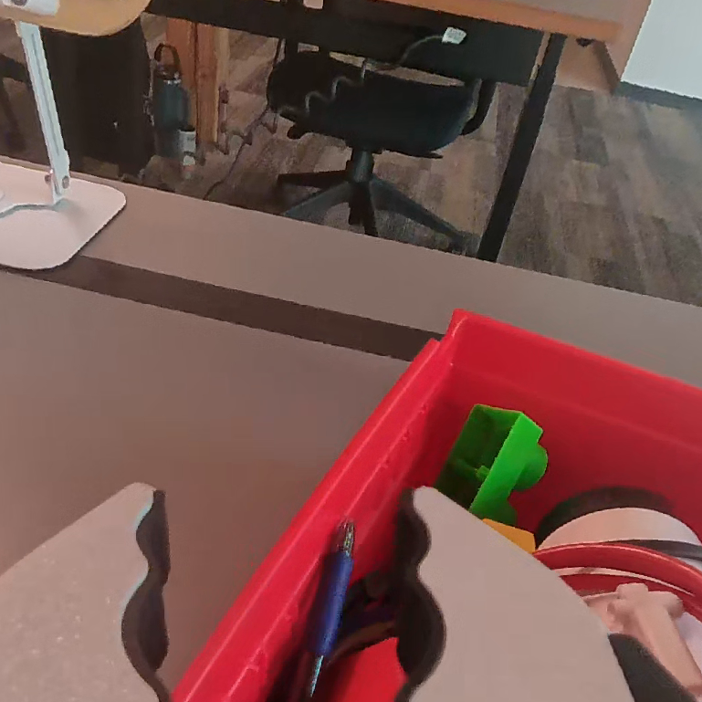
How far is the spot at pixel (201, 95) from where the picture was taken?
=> 112.0 in
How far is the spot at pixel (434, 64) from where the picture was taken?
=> 67.9 in
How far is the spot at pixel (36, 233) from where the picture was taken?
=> 23.1 in
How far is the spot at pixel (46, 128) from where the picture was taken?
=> 23.2 in
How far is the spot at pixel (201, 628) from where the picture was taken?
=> 12.0 in
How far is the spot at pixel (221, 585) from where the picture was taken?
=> 12.9 in
